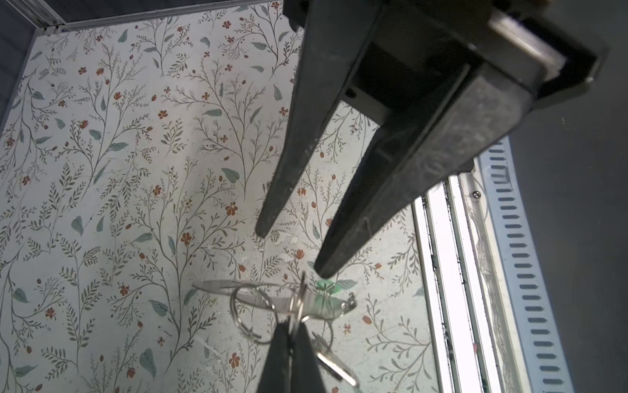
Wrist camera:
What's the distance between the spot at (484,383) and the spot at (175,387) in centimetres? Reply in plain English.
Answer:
The distance is about 35.7 centimetres.
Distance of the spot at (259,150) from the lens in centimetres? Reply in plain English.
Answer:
That's 40.2 centimetres.
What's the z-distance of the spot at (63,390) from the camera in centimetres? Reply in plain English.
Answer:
The depth is 32.4 centimetres.
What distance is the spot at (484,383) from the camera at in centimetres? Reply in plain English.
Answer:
That's 31.5 centimetres.
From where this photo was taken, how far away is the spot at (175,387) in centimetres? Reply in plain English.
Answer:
Its depth is about 32.2 centimetres.
